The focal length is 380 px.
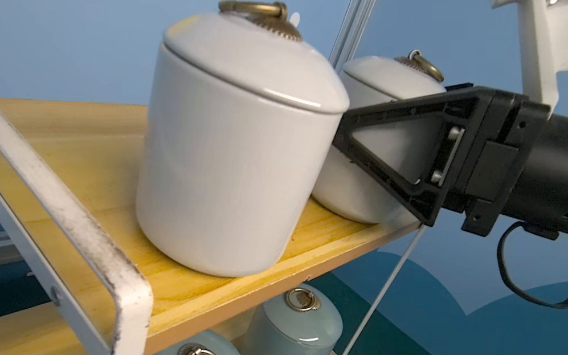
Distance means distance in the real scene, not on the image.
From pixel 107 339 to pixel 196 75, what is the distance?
3.29 inches

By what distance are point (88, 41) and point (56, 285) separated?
17.57 inches

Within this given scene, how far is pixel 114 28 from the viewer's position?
51.2 cm

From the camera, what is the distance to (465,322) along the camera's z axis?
0.755 meters

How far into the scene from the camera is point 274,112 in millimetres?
129

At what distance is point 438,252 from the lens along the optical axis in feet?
2.568

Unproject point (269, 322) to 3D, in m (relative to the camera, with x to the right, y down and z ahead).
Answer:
(-0.012, 0.109, 0.290)

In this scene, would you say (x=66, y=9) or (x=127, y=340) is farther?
(x=66, y=9)

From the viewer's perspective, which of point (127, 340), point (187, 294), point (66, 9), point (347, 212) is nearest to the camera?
point (127, 340)

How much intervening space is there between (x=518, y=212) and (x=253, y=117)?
0.166 meters

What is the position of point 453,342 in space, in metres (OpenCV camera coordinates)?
(0.341, 0.318, 0.769)

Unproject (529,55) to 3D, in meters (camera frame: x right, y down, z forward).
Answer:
(0.124, -0.054, 0.227)

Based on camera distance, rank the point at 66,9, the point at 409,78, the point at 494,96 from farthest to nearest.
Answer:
the point at 66,9 > the point at 409,78 > the point at 494,96

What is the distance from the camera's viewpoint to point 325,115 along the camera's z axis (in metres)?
0.141

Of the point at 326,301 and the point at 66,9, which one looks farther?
the point at 66,9

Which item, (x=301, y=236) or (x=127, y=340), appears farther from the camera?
(x=301, y=236)

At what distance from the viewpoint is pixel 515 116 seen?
0.198 metres

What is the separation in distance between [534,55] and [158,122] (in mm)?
192

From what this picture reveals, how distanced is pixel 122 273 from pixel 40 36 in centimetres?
45.0

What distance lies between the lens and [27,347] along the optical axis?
26.5 cm

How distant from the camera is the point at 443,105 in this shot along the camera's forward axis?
0.697 ft

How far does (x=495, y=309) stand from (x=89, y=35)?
785 mm

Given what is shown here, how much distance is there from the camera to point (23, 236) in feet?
0.452
